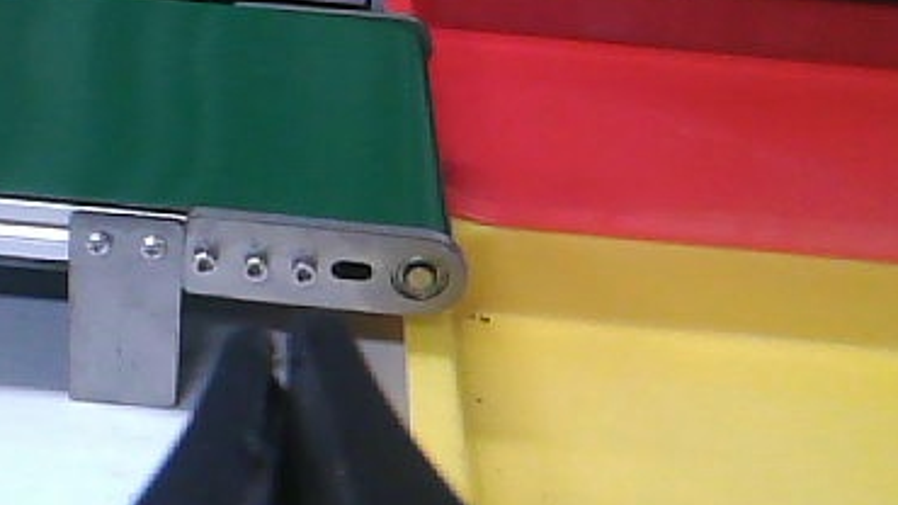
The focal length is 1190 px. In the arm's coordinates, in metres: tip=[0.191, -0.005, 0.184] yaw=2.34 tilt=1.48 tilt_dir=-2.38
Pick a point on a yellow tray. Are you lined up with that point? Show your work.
Yellow tray: at (775, 464)
Going straight down, the gripper lands: below the picture
Error right in the picture: about 0.149 m
Error up in the picture: about 0.187 m
Picture right, in the arm's axes = (cos(yaw), sin(yaw)) = (cos(2.34), sin(2.34)) = (-0.696, 0.718)
Picture up, in the arm's axes = (-sin(yaw), cos(yaw)) = (-0.718, -0.696)
Move = error right * picture right + error up * picture up = 0.149 * (-0.696, 0.718) + 0.187 * (-0.718, -0.696) = (-0.238, -0.023) m
Goal = tip + move = (0.191, -0.005) + (-0.238, -0.023) = (-0.047, -0.028) m
Distance to move = sqrt((-0.238)^2 + (-0.023)^2) = 0.239 m
Lined up (within 0.02 m)? 0.239 >= 0.02, so no
